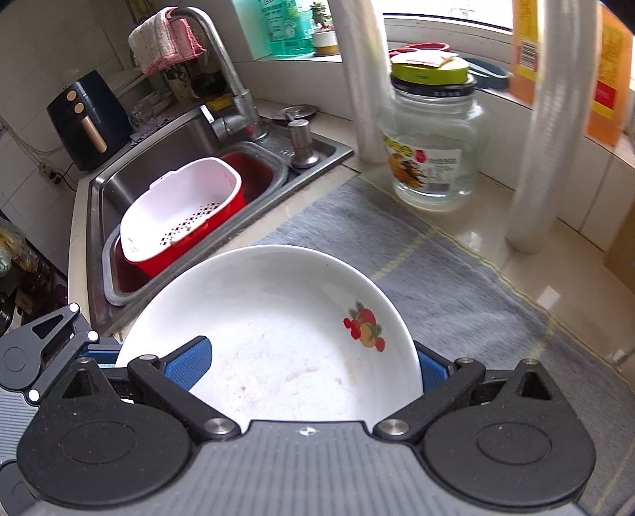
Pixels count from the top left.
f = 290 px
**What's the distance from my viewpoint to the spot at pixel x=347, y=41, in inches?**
Depth: 9.4 in.

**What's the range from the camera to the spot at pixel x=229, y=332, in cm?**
I'd say 16.3 cm.

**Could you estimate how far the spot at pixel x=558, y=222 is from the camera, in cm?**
I'd estimate 23.3 cm.

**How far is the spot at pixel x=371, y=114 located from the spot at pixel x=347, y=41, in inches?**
About 3.7 in.

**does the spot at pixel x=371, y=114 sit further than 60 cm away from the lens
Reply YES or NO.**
NO

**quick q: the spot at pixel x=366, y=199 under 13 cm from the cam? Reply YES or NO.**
NO

